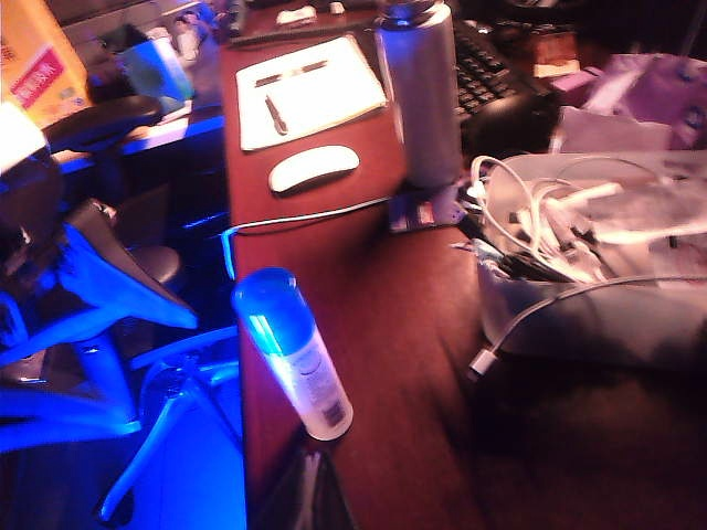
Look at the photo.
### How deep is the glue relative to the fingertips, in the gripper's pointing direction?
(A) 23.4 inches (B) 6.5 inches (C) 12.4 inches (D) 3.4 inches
(B)

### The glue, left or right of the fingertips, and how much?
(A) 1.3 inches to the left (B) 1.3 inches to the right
(A)

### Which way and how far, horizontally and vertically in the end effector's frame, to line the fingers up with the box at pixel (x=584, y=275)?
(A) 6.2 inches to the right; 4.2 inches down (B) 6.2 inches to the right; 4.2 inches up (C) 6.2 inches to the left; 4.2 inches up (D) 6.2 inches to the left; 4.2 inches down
(A)

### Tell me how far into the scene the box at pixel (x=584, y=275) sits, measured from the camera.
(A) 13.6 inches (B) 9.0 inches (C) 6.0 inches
(A)

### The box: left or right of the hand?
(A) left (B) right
(B)

